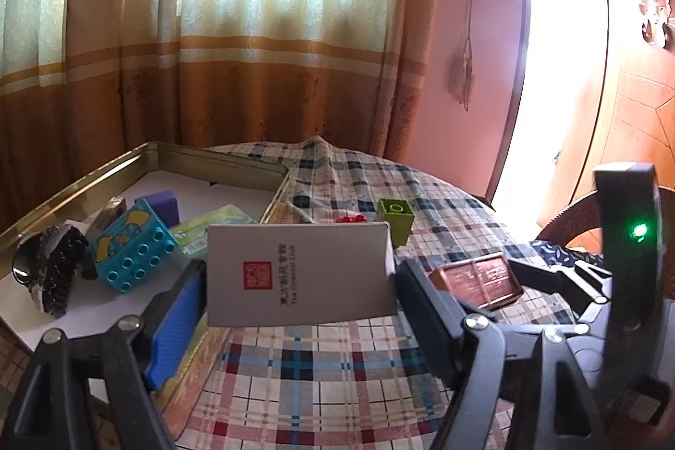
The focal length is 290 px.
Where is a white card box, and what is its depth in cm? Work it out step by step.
Position in the image: (297, 271)
Edges: (299, 223), (301, 325)
Span in the image = sqrt((301 - 299)^2 + (325 - 223)^2) = 102 px
True span ≈ 4.0 cm
Distance = focal length * true span / span in the image = 290 * 4.0 / 102 = 11.4 cm
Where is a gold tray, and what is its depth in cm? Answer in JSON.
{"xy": [215, 158], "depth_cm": 34.0}
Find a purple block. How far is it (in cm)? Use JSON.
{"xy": [162, 206], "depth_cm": 23.9}
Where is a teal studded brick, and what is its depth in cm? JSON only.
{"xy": [133, 247], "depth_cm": 18.0}
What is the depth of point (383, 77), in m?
0.661
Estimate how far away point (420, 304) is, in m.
0.087
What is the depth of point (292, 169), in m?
0.431
